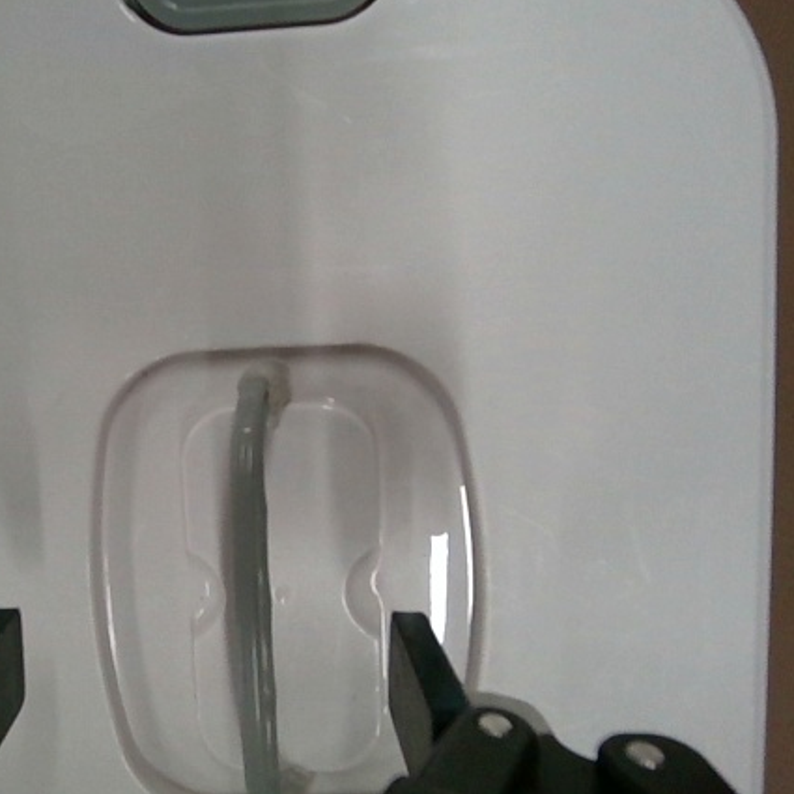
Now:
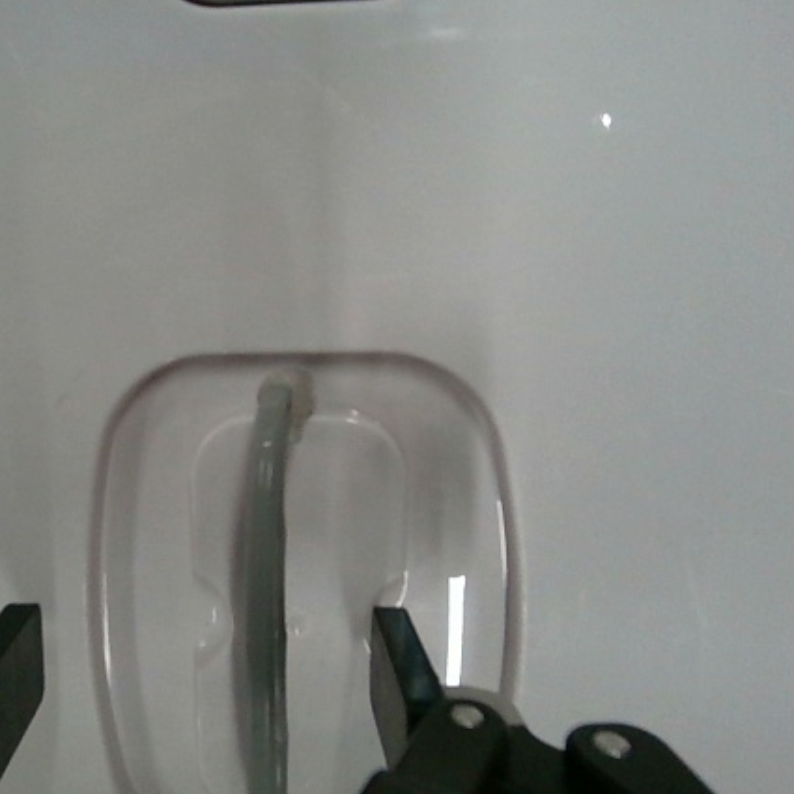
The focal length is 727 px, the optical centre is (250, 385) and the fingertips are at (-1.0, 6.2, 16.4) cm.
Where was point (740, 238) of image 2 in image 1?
[672, 232]
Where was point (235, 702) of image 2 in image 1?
[229, 667]
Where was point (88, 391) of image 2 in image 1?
[84, 389]
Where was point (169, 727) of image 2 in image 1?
[169, 692]
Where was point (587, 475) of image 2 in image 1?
[540, 452]
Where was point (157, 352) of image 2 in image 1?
[146, 351]
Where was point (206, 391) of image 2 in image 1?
[192, 385]
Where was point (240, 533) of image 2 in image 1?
[226, 513]
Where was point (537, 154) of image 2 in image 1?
[485, 159]
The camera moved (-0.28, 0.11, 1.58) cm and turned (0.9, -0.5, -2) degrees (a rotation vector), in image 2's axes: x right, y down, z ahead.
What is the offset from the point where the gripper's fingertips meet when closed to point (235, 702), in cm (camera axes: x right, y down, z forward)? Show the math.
Same point in image 1: (229, 667)
Lens distortion: small
With the camera's turn undone = (229, 667) rotated by (-0.9, 0.5, 2) degrees = (225, 679)
Parallax in y = 679 - 702 = -23 px
Pixels from centre = 679 - 385 = 294 px
Depth = (focal length * move down - pixels from centre * move ahead) / parallax = (727 * 0.11 - 294 * 1.58) / (-23) = (79.97 - 464.52) / (-23) = -384.55 / (-23) = 16.7 cm
Right of the camera = (x - centre x) * depth / focal length = (235 - 250) * 16.7 / 727 = -0.3 cm
Down from the camera = (y - centre y) * depth / focal length = (702 - 385) * 16.7 / 727 = 7.3 cm
Offset = (right, down, depth) - fingertips = (-0.3, 7.3, 16.7) - (-1.0, 6.2, 16.4) = (0.7, 1.1, 0.3) cm
Between the fingers? maybe
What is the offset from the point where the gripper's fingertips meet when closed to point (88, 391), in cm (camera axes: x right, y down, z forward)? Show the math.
Same point in image 1: (84, 389)
Lens distortion: small
With the camera's turn undone = (84, 389) rotated by (-0.9, 0.5, 2) degrees = (90, 395)
Parallax in y = 395 - 391 = 4 px, too small to triangulate
Depth ≈ 16.4 cm
Right of the camera = (x - centre x) * depth / focal length = (88 - 250) * 16.4 / 727 = -3.7 cm
Down from the camera = (y - centre y) * depth / focal length = (391 - 385) * 16.4 / 727 = 0.1 cm
Offset = (right, down, depth) - fingertips = (-3.7, 0.1, 16.4) - (-1.0, 6.2, 16.4) = (-2.7, -6.1, 0.0) cm
Between the fingers? no
